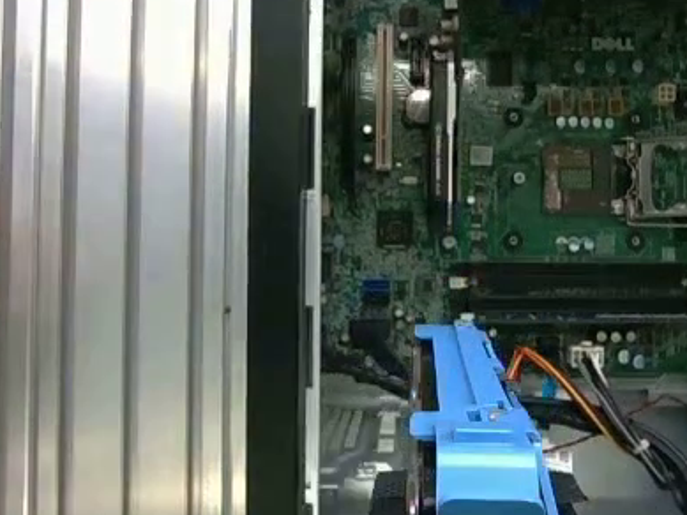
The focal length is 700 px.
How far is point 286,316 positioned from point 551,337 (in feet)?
0.65

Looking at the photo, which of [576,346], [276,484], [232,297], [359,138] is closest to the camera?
[276,484]

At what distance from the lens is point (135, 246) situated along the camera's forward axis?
1.484 ft

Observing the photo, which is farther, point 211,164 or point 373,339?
point 211,164

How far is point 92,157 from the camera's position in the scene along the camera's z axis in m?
0.46

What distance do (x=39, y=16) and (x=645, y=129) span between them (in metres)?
0.38

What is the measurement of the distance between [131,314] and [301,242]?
0.730 feet

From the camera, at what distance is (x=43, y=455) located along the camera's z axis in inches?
18.01

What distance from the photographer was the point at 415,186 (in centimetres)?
41.8

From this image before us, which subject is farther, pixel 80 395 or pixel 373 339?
pixel 80 395

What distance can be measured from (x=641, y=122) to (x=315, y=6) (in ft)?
0.77

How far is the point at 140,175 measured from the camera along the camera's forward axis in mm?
452

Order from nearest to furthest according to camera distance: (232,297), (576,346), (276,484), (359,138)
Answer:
(276,484)
(576,346)
(359,138)
(232,297)

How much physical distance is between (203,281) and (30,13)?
201 mm

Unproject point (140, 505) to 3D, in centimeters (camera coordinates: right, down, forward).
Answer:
(-12.4, 15.3, 45.2)

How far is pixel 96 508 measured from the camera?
1.492 ft

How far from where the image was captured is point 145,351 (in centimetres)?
45.2

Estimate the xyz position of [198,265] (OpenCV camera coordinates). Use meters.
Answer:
(-0.088, 0.005, 0.449)

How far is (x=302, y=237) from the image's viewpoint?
268 mm

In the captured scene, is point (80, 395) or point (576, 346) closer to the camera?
point (576, 346)

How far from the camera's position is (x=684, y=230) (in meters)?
0.40

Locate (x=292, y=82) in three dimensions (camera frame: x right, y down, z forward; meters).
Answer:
(-0.019, -0.066, 0.265)

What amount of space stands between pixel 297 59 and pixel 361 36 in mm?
166
